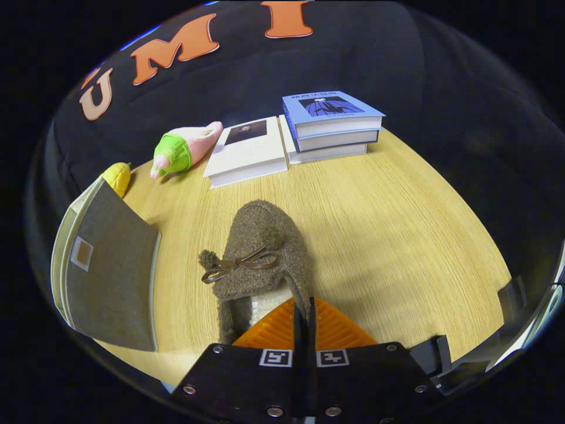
> ok so the table at [395, 235] and the white book at [248, 154], which one is further away from the camera in this shot
The white book is further away.
> Going by depth from the camera, is point [323, 146] the nearer one relative to point [414, 320]? Write 1 for yes and 0 for no.
0
> Report the point-to-point distance between the shoe at [262, 259] and the table at [395, 235].
About 0.174 metres, straight-line.
